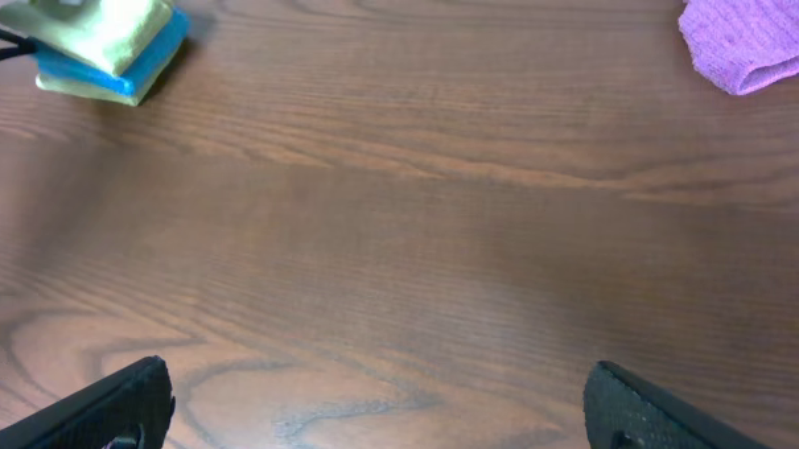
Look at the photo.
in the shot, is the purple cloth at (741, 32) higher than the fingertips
Yes.
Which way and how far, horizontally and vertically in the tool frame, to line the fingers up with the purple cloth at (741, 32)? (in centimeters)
Right by 29.6 cm / up by 7.8 cm.
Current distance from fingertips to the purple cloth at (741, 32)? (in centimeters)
Approximately 43.7 cm.
